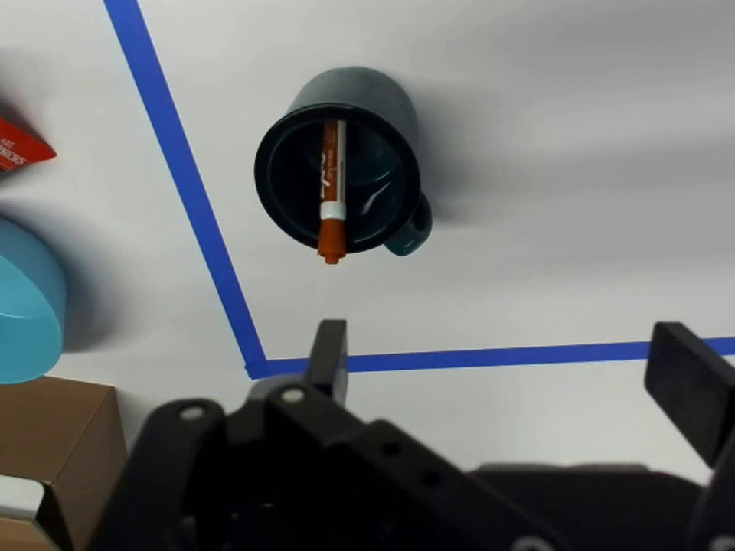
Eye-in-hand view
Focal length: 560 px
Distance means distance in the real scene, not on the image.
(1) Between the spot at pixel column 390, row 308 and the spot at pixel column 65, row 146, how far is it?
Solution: 30.1 centimetres
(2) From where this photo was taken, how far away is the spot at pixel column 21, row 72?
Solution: 42.3 centimetres
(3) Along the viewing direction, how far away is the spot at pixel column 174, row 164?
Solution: 45.5 centimetres
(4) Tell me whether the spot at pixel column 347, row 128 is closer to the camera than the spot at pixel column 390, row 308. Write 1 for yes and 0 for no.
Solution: 1
